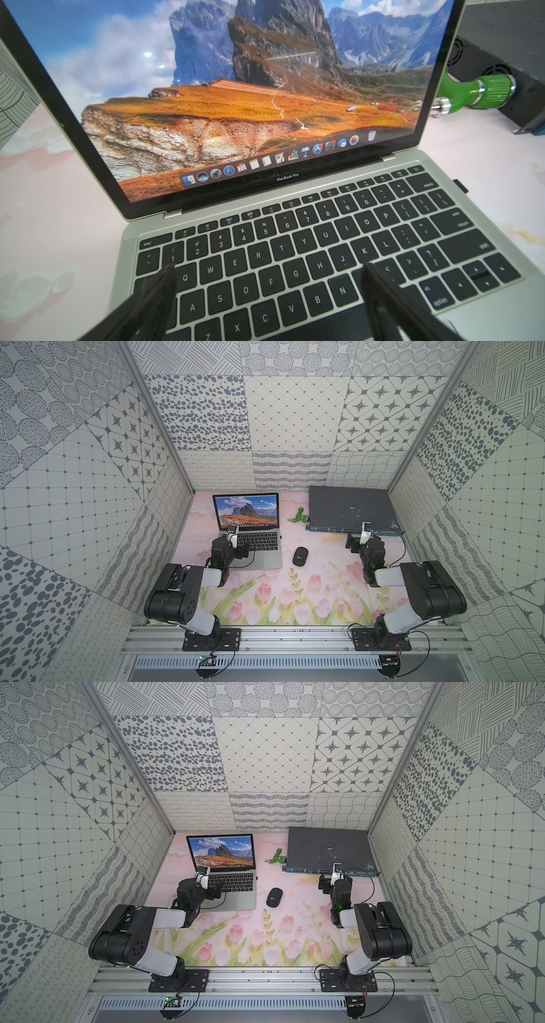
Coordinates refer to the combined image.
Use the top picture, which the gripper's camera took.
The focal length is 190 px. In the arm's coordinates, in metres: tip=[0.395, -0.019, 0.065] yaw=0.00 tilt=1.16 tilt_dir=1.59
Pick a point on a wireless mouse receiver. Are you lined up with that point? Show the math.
Wireless mouse receiver: at (460, 186)
Where the gripper would land if lowered straight down: (272, 292)
Gap right in the image ≈ 0.187 m
Gap up in the image ≈ 0.084 m
Image right, in the arm's axes = (cos(yaw), sin(yaw)) = (cos(0.00), sin(0.00)) = (1.000, 0.000)
Image up, in the arm's axes = (-sin(yaw), cos(yaw)) = (0.000, 1.000)
Move = gap right × image right + gap up × image up = 0.187 × (1.000, 0.000) + 0.084 × (0.000, 1.000) = (0.187, 0.084) m
Target = tip + move = (0.395, -0.019) + (0.187, 0.084) = (0.582, 0.065) m
Distance to move = √(0.187² + 0.084²) = 0.205 m
Lined up (within 0.02 m)? 0.205 ≥ 0.02, so no
